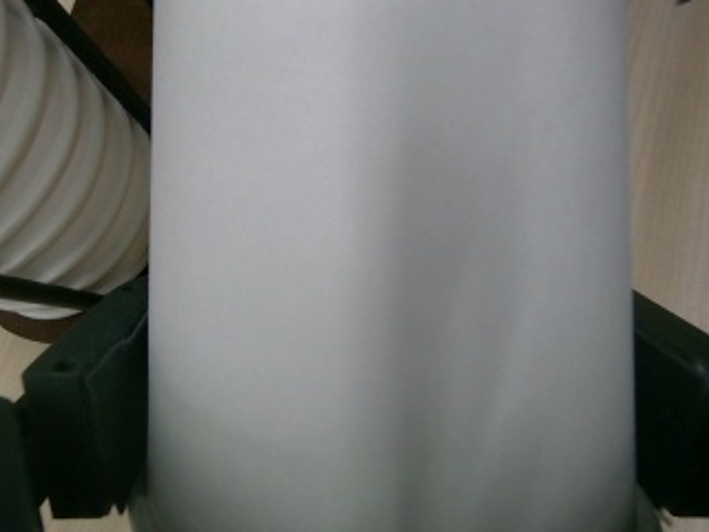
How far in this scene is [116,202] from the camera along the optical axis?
149 millimetres

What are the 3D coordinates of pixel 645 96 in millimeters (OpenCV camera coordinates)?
(102, -60, 176)

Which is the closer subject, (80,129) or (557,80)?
(557,80)

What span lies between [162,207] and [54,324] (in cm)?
13.9

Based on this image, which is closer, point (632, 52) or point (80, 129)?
point (80, 129)

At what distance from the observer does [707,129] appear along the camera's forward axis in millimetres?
169

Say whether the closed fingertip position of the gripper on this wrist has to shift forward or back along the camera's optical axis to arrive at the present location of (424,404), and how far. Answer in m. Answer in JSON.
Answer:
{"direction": "back", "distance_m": 0.057}

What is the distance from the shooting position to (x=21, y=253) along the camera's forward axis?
0.420ft

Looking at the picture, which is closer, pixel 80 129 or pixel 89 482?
pixel 89 482

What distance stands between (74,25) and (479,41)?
127mm

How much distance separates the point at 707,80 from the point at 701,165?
3.3 centimetres

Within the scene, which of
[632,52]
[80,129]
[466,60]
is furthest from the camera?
[632,52]

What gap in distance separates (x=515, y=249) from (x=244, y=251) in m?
0.03

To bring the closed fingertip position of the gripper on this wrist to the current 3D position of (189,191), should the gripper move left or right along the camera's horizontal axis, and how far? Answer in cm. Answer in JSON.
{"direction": "left", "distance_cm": 2.2}

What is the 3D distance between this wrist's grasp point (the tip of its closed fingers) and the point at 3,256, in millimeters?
99

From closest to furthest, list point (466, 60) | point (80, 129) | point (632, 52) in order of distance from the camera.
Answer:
1. point (466, 60)
2. point (80, 129)
3. point (632, 52)

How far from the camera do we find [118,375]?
2.64 inches

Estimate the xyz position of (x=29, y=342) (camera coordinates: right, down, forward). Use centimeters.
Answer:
(-13.0, 3.1, 18.2)

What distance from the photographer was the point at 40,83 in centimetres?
11.6

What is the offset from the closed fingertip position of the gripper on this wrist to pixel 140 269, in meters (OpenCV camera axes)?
(-0.080, -0.006, 0.058)

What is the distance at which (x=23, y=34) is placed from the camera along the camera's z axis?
0.11 metres

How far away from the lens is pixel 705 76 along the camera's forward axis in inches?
6.86

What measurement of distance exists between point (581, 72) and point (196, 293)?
0.178ft

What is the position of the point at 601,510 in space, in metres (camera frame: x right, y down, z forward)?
(0.033, 0.033, 0.067)

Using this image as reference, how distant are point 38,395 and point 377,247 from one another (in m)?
0.05

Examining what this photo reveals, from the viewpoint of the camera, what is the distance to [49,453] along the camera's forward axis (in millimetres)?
62

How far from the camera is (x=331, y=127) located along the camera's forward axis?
53mm
